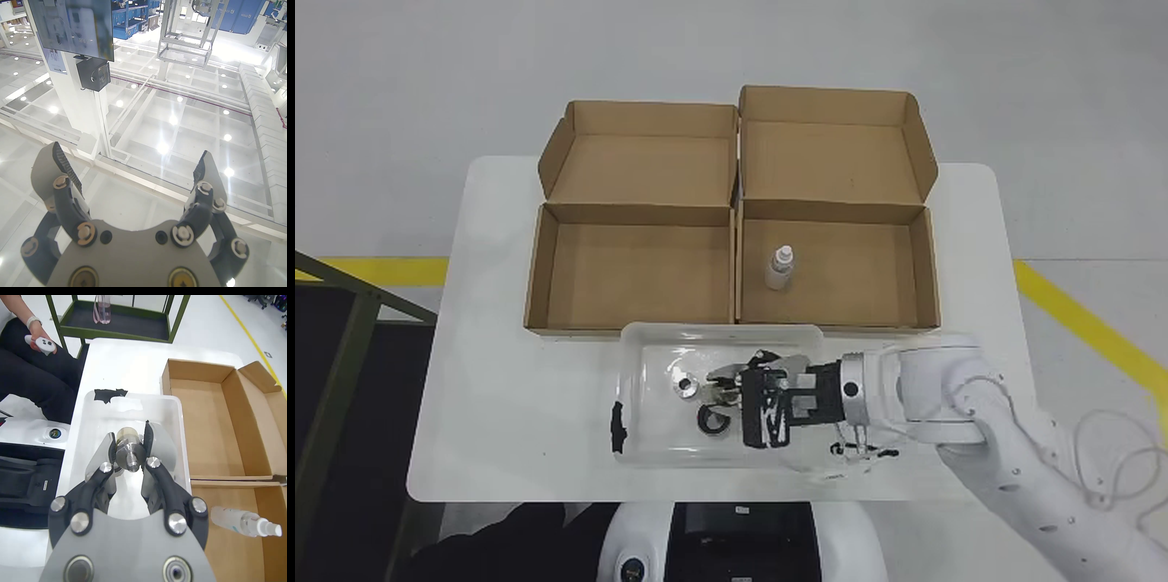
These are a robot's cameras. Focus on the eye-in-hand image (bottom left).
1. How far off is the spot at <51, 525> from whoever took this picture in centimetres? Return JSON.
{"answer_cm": 6.0}
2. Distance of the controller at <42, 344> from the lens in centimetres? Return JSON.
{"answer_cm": 42.4}
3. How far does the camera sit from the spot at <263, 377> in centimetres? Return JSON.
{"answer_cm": 40.5}
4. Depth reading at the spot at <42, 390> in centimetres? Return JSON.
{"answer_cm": 44.9}
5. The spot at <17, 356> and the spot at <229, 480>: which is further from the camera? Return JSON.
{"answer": "spot at <17, 356>"}
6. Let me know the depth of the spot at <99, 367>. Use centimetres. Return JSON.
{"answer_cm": 39.8}
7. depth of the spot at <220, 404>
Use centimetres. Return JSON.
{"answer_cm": 40.5}
